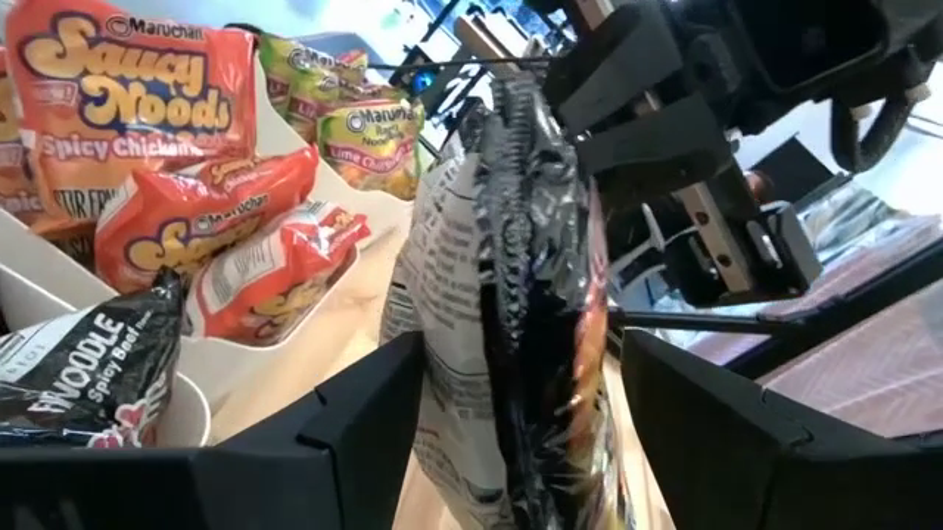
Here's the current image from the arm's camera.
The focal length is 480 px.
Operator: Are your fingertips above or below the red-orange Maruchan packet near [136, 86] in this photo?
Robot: below
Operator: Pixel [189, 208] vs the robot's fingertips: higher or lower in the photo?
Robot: higher
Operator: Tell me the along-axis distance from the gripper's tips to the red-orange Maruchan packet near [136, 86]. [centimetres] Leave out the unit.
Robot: 15.7
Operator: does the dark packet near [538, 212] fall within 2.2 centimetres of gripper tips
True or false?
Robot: false
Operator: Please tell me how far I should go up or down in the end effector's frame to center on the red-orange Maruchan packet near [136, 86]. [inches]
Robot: up by 2.4
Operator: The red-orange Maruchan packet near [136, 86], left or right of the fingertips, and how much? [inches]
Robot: left by 7.1
